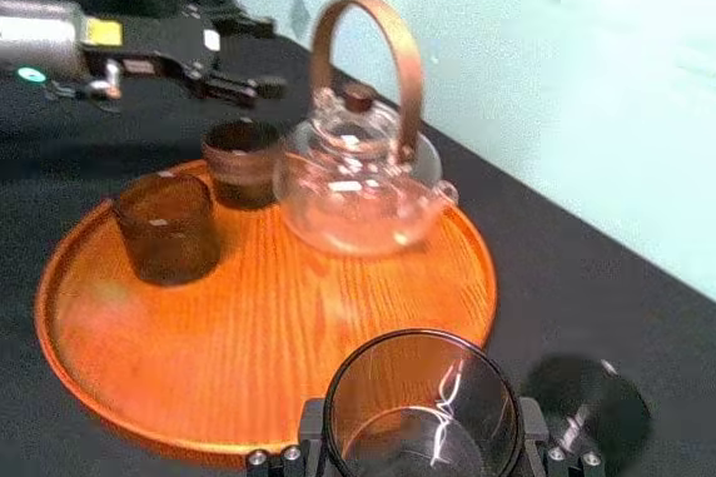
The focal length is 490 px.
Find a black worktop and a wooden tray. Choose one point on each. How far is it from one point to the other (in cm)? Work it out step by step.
Black worktop: pixel (701, 461), depth ≈ 29.6 cm
Wooden tray: pixel (277, 336), depth ≈ 33.8 cm
Difference across the image ≈ 27.6 cm
Depth difference = 33.8 - 29.6 = 4.2 cm
Distance = sqrt(difference across the image^2 + depth difference^2) = sqrt(27.6^2 + 4.2^2) = 27.9 cm
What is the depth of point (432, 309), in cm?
37.0
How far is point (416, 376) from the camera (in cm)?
20.2
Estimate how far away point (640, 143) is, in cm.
42.7
